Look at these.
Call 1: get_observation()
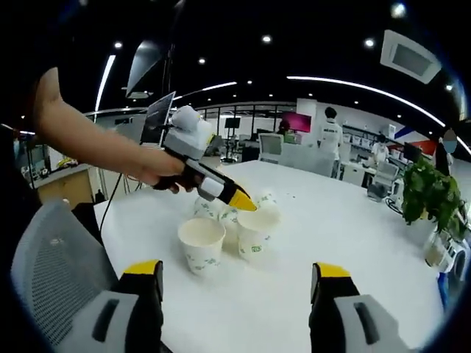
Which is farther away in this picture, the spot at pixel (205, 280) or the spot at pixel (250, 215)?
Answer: the spot at pixel (250, 215)
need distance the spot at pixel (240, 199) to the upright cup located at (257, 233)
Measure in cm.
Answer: 6.4 centimeters
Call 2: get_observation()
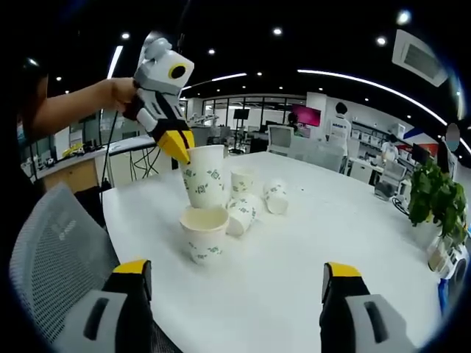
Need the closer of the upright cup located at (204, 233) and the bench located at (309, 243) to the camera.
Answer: the upright cup
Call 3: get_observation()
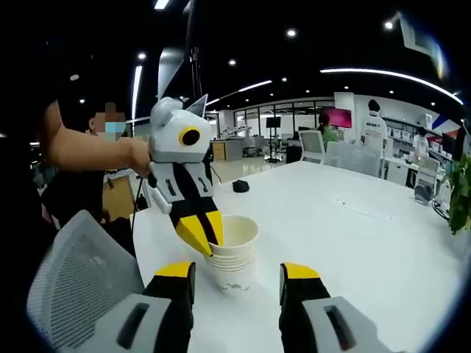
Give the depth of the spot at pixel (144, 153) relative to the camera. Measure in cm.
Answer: 20.6 centimeters
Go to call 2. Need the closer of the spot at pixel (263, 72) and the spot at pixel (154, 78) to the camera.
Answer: the spot at pixel (154, 78)
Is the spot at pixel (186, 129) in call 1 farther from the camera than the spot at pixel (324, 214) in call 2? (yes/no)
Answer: no
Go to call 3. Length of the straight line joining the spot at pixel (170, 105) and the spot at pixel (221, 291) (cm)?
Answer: 28.3 centimeters
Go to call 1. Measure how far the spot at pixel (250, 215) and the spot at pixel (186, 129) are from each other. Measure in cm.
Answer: 18.3 centimeters
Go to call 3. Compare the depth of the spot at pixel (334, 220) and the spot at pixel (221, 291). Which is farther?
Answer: the spot at pixel (334, 220)
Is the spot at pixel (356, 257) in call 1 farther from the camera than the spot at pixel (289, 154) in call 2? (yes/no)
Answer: no
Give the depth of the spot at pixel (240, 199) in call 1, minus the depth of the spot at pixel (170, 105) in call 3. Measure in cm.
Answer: 10.1 centimeters
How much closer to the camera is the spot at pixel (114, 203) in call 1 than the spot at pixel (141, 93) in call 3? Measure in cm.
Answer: 288.6 centimeters
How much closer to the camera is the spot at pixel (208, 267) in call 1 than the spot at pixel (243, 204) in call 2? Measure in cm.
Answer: 8.7 centimeters
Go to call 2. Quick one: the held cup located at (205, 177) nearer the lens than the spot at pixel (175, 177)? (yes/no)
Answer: yes
